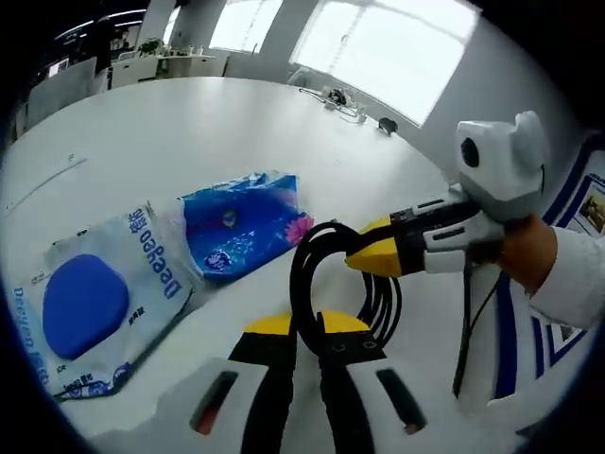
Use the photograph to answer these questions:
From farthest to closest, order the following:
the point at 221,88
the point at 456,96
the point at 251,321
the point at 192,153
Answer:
the point at 456,96 → the point at 221,88 → the point at 192,153 → the point at 251,321

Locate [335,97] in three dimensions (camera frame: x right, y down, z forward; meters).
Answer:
(0.194, -0.905, 1.212)

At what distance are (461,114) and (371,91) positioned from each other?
0.945m

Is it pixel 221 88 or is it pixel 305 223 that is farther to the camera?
pixel 221 88

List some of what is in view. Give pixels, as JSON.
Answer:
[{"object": "coiled black cable", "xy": [327, 284]}, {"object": "white table", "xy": [142, 142]}]

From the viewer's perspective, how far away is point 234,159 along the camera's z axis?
267mm

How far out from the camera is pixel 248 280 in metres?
0.156

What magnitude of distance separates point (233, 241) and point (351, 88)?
2.160 metres

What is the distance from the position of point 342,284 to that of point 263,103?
584mm

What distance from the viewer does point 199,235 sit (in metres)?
0.146

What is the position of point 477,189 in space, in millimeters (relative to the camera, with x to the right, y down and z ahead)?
(134, -27, 113)

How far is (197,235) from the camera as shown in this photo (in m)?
0.143

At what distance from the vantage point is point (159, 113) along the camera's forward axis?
0.946 feet

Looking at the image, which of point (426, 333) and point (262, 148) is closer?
point (426, 333)

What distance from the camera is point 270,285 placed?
0.533 feet

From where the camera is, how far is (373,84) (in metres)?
1.579

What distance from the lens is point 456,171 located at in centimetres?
144.1

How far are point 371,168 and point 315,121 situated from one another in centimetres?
25.9
